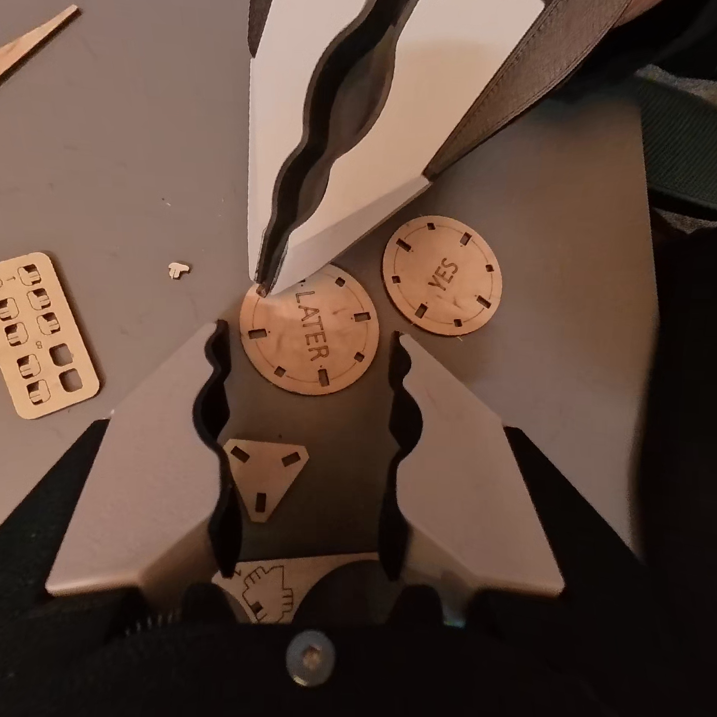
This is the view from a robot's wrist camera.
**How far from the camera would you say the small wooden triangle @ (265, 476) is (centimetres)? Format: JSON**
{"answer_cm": 13.7}

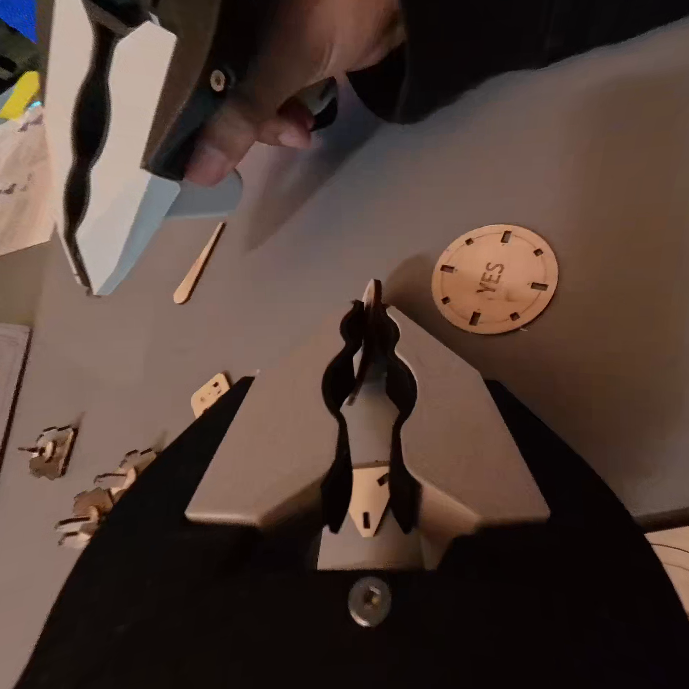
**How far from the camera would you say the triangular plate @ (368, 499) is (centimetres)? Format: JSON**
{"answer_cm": 15.2}

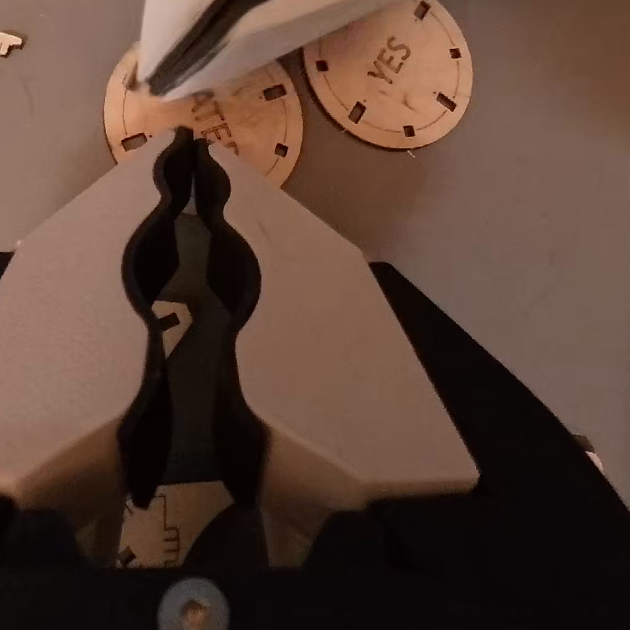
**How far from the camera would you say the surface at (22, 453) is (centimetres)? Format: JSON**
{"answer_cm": 6.6}

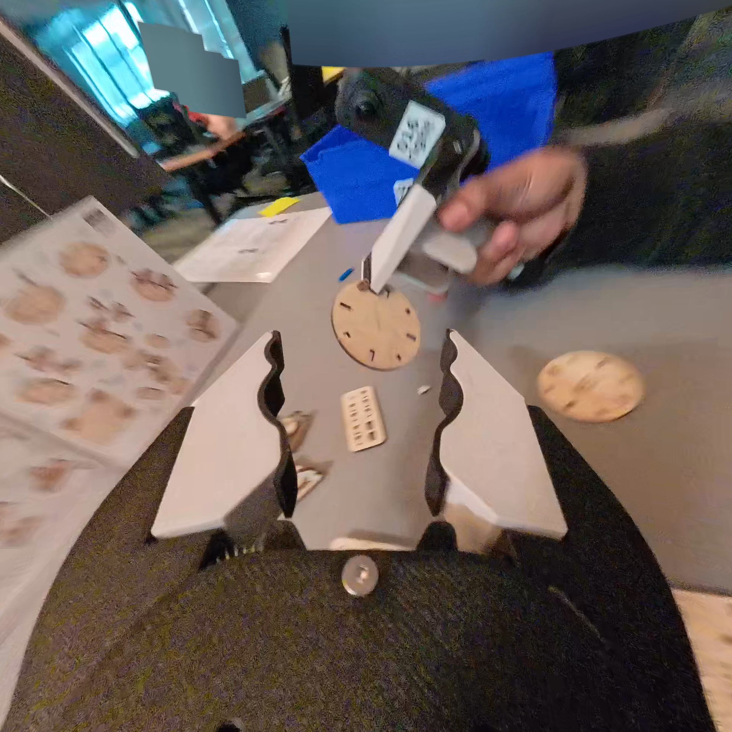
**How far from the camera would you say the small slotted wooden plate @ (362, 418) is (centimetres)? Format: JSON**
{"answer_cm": 23.2}

